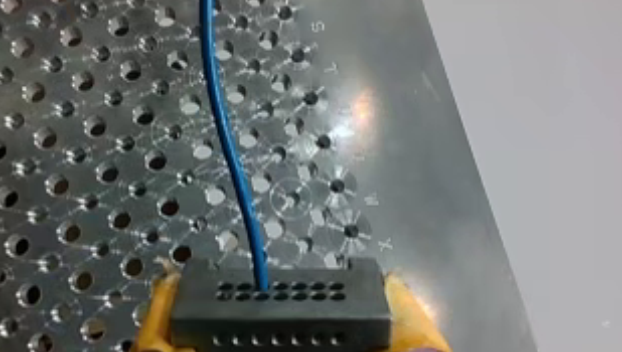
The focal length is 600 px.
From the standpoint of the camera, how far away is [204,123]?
0.832 feet

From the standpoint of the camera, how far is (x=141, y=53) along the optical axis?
0.838 feet

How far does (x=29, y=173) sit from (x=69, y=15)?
0.228 ft

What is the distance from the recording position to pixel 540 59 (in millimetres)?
288

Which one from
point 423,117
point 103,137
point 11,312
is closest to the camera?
point 11,312

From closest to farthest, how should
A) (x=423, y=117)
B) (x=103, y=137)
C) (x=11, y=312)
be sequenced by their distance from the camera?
(x=11, y=312), (x=103, y=137), (x=423, y=117)

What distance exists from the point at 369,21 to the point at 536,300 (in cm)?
14.1

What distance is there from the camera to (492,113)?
0.28m

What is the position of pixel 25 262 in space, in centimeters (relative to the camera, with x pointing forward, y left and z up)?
(23.0, 11.2, -3.4)

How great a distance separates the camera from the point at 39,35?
25.0cm

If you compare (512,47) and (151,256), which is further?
(512,47)

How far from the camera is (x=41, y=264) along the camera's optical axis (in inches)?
9.09

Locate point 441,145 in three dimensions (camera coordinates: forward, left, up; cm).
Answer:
(26.9, -5.6, 1.3)

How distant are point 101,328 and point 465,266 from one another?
0.15m

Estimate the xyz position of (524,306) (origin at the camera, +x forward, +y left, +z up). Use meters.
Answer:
(0.259, -0.090, -0.055)

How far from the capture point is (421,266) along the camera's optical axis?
0.26 metres

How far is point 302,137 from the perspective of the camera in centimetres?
26.0

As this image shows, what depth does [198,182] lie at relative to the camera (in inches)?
9.75

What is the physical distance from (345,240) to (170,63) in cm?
10.6

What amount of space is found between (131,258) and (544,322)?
175 mm

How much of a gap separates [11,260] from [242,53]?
0.13 m

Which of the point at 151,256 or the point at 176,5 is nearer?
the point at 151,256

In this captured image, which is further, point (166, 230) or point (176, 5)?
point (176, 5)
